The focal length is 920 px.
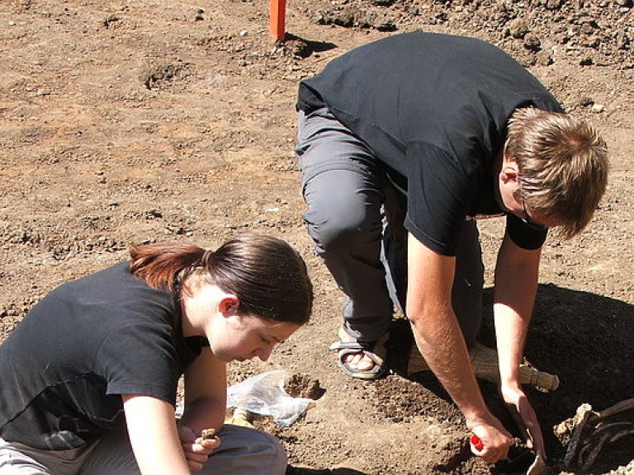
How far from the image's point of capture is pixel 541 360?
3322mm

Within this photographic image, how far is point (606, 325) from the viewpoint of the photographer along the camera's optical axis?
11.4ft

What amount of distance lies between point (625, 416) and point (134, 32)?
403cm

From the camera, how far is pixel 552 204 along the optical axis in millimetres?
2242

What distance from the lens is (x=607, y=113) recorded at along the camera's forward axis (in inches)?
208

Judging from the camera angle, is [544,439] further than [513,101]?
Yes

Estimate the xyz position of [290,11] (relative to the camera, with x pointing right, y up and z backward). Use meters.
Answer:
(-0.18, 1.61, -6.50)

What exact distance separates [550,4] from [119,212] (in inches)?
141

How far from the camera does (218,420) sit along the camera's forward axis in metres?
2.31

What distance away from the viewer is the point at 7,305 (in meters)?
3.33

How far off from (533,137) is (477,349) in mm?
1179

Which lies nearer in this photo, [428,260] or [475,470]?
[428,260]

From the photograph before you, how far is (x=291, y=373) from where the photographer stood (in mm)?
3098

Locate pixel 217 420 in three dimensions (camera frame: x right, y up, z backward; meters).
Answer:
(-0.25, -0.46, -2.30)

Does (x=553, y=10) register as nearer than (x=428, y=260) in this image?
No

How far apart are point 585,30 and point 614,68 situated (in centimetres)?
44

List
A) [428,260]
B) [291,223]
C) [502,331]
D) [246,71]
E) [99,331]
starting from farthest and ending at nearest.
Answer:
[246,71] → [291,223] → [502,331] → [428,260] → [99,331]

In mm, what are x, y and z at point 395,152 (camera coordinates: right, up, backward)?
(225, 244, -2617)

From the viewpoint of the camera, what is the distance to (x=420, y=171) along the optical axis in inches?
93.7

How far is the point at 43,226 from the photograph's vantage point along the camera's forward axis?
388 cm

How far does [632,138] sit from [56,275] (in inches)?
125

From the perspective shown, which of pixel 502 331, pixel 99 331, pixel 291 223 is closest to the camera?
pixel 99 331

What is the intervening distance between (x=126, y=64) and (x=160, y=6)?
981 mm
